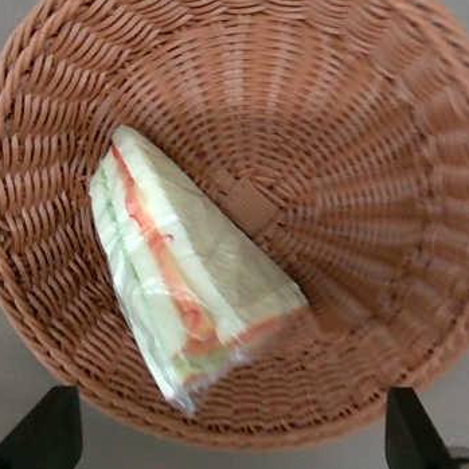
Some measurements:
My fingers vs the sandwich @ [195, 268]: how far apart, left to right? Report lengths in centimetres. Something like 2.4 cm to the left.
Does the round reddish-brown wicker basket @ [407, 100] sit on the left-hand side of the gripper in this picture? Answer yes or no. No
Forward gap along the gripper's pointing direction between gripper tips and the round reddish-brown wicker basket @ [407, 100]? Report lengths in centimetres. Roughly 14.9 cm.
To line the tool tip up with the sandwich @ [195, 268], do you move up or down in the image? Up, in the camera frame.
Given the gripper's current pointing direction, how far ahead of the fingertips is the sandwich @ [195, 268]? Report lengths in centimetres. 7.7 cm.
